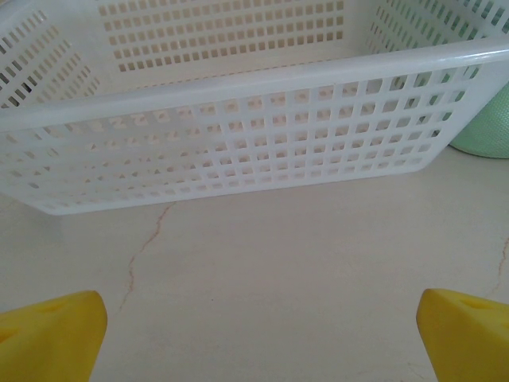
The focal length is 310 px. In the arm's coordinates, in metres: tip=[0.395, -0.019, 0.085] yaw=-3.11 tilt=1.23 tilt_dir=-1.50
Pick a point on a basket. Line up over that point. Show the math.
Basket: at (238, 143)
Going straight down, the gripper lands at: (276, 374)
Offset right in the picture ≈ -0.011 m
Offset up in the picture ≈ 0.094 m
Picture right, in the arm's axes = (cos(yaw), sin(yaw)) = (cos(-3.11), sin(-3.11)) = (-1.000, -0.032)
Picture up, in the arm's axes = (-sin(yaw), cos(yaw)) = (0.032, -1.000)
Move = offset right * picture right + offset up * picture up = -0.011 * (-1.000, -0.032) + 0.094 * (0.032, -1.000) = (0.014, -0.094) m
New position = tip + move = (0.395, -0.019) + (0.014, -0.094) = (0.409, -0.113) m
Distance to move = sqrt(0.014^2 + (-0.094)^2) = 0.095 m
Lined up before moving (within 0.02 m)? 0.095 >= 0.02, so no
